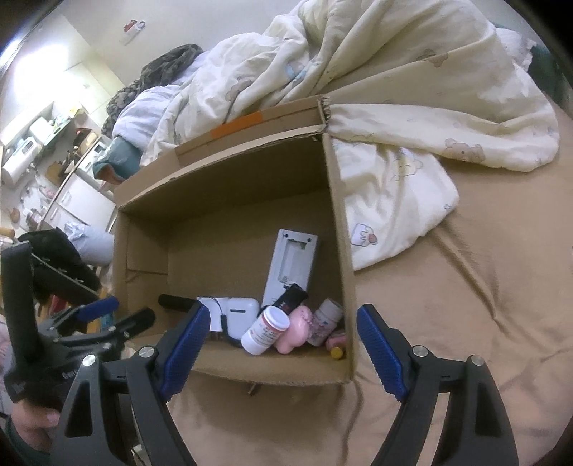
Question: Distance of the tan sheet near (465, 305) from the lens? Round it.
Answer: 0.17 meters

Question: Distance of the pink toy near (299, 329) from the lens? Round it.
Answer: 0.19 meters

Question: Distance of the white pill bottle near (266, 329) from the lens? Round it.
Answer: 0.19 meters

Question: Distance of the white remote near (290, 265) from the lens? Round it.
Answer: 0.23 meters

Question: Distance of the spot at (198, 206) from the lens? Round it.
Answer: 0.28 meters

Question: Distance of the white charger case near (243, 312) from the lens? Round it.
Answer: 0.24 meters

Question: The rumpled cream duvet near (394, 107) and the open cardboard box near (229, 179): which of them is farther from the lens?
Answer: the rumpled cream duvet

